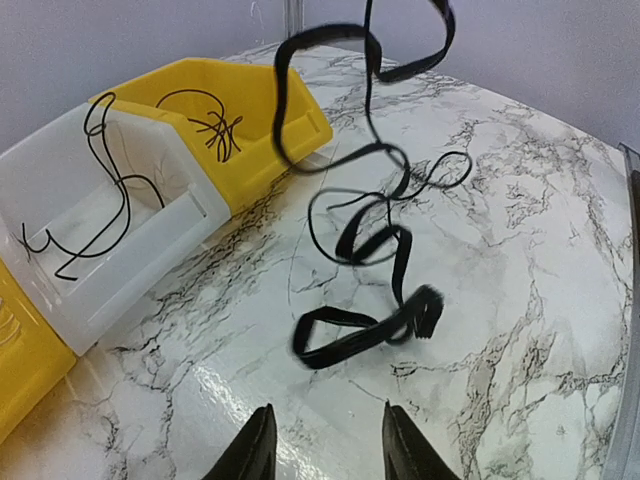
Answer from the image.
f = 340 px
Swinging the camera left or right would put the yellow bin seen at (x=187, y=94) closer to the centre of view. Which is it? Left.
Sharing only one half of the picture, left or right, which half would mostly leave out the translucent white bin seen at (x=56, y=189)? Right.
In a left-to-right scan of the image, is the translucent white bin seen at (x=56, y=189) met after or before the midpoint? Before.
